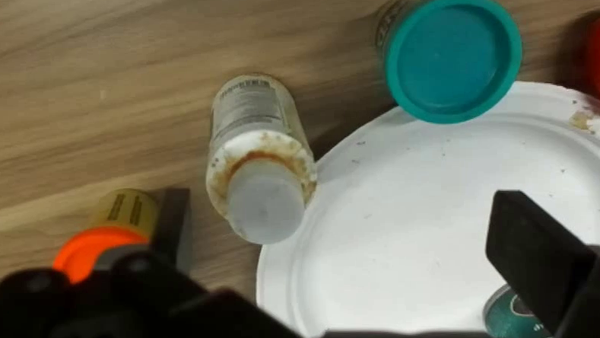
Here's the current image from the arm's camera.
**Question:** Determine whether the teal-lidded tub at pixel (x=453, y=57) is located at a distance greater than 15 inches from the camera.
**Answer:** no

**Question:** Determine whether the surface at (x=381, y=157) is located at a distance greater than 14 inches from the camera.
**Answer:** no

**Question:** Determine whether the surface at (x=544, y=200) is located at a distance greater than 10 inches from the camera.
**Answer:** yes

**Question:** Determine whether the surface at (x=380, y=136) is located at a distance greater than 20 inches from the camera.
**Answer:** no

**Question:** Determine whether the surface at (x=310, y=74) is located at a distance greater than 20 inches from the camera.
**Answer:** no

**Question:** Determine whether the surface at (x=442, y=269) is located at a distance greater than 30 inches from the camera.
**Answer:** no

